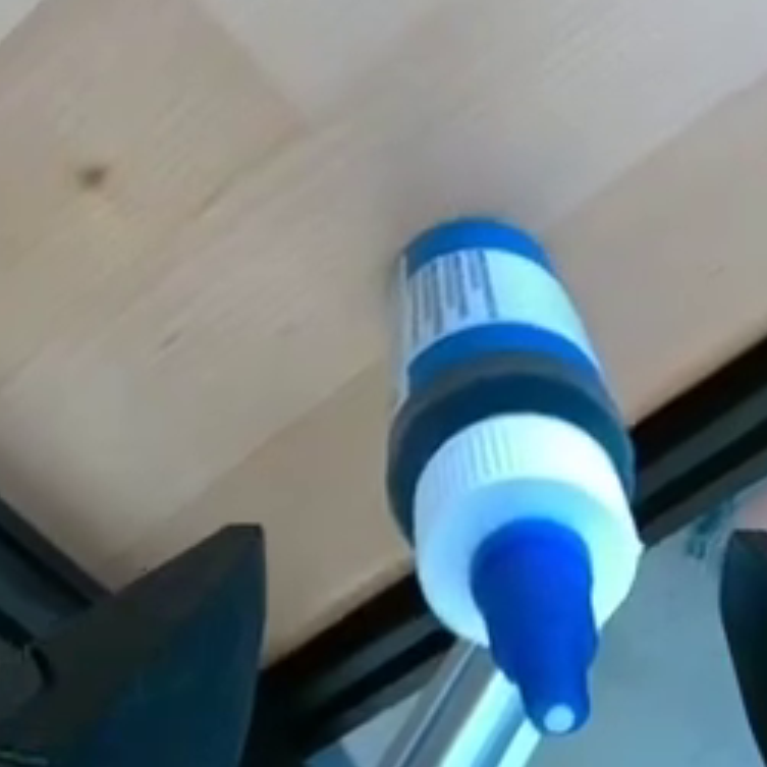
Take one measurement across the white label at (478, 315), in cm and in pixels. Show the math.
Actual span ≈ 2.8 cm
Edges: (405, 331), (566, 296)
Apparent span = √((566 - 405)² + (331 - 296)²) = 165 px
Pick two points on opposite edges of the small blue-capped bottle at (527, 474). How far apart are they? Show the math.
Actual span ≈ 3.3 cm
Edges: (388, 488), (632, 465)
Apparent span = √((632 - 388)² + (488 - 465)²) = 245 px
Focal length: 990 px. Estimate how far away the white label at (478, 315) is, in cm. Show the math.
Depth = focal length · actual span / apparent span = 990 · 2.8 / 165 = 16.8 cm
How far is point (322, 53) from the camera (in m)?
0.183
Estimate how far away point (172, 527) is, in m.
0.228
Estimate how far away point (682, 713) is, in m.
0.258
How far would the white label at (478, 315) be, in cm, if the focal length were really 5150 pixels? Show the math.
Depth = focal length · actual span / apparent span = 5150 · 2.8 / 165 = 87.4 cm
